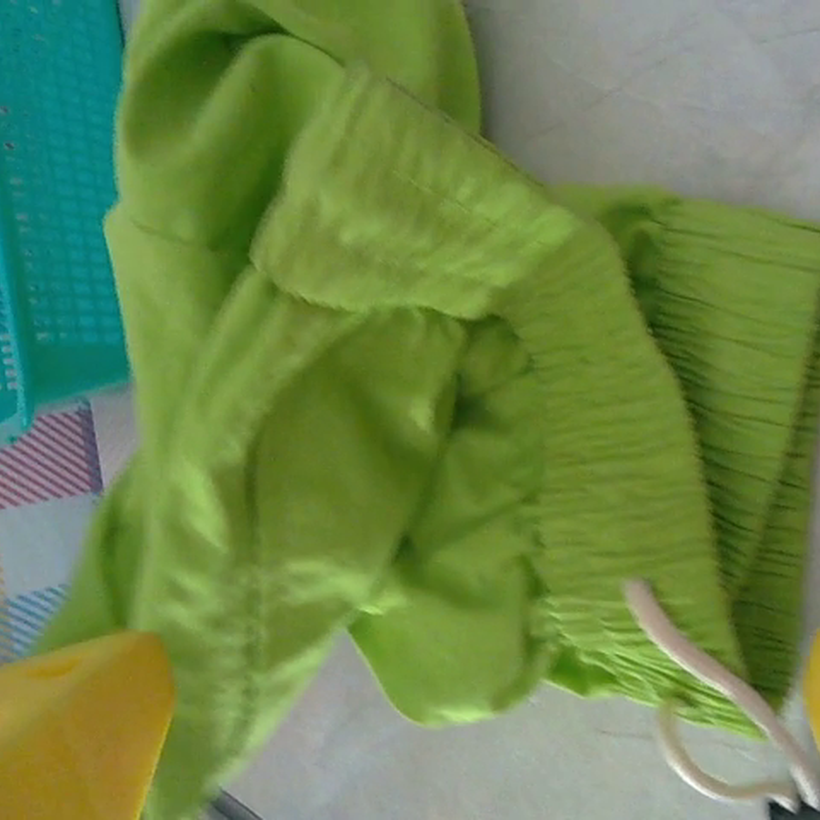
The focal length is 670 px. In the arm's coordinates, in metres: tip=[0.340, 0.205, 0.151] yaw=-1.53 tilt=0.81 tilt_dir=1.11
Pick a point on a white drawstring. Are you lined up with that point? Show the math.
White drawstring: at (716, 672)
Spot straight below the gripper: (801, 498)
Gap right in the image ≈ -0.008 m
Gap up in the image ≈ -0.039 m
Image right, in the arm's axes = (cos(yaw), sin(yaw)) = (cos(-1.53), sin(-1.53)) = (0.041, -0.999)
Image up, in the arm's axes = (-sin(yaw), cos(yaw)) = (0.999, 0.041)
Move = gap right × image right + gap up × image up = -0.008 × (0.041, -0.999) + (-0.039) × (0.999, 0.041) = (-0.039, 0.006) m
Target = tip + move = (0.340, 0.205) + (-0.039, 0.006) = (0.301, 0.211) m
Length of the move = √((-0.039)² + 0.006²) = 0.039 m
Lined up (within 0.02 m)? 0.039 ≥ 0.02, so no
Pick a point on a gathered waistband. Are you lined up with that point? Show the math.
Gathered waistband: at (670, 427)
Spot straight below the gripper: (801, 498)
Gap right in the image ≈ -0.024 m
Gap up in the image ≈ 0.022 m
Image right, in the arm's axes = (cos(yaw), sin(yaw)) = (cos(-1.53), sin(-1.53)) = (0.041, -0.999)
Image up, in the arm's axes = (-sin(yaw), cos(yaw)) = (0.999, 0.041)
Move = gap right × image right + gap up × image up = -0.024 × (0.041, -0.999) + 0.022 × (0.999, 0.041) = (0.021, 0.025) m
Target = tip + move = (0.340, 0.205) + (0.021, 0.025) = (0.361, 0.230) m
Length of the move = √(0.021² + 0.025²) = 0.033 m
Lined up (within 0.02 m)? 0.033 ≥ 0.02, so no
